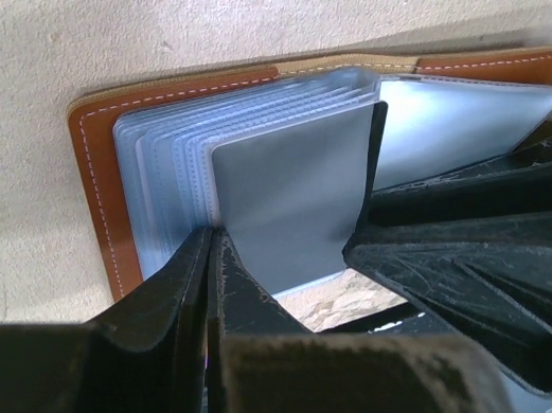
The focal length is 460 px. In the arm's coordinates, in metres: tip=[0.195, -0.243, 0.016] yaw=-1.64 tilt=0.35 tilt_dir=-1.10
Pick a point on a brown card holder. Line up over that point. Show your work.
Brown card holder: pixel (537, 66)
Spot straight below the gripper: (200, 209)
Error right in the picture ~ 0.121 m
Error up in the picture ~ 0.041 m
Picture right, in the arm's axes = (cos(yaw), sin(yaw)) = (cos(-1.64), sin(-1.64)) = (-0.069, -0.998)
Picture up, in the arm's axes = (-sin(yaw), cos(yaw)) = (0.998, -0.069)
Move = error right * picture right + error up * picture up = 0.121 * (-0.069, -0.998) + 0.041 * (0.998, -0.069) = (0.033, -0.124) m
New position = tip + move = (0.195, -0.243) + (0.033, -0.124) = (0.228, -0.367) m
Length of the move = sqrt(0.033**2 + (-0.124)**2) = 0.128 m
Lined up before the move (within 0.02 m)? 0.128 >= 0.02, so no
